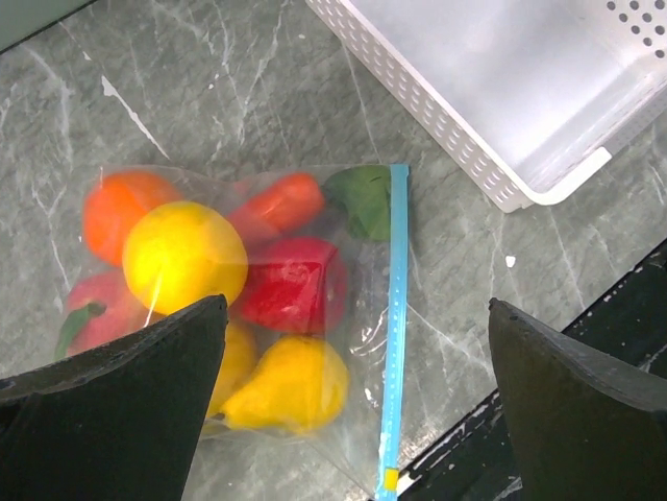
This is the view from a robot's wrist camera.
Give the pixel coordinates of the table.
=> <246, 85>
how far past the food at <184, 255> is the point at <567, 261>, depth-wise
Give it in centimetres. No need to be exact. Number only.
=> 8
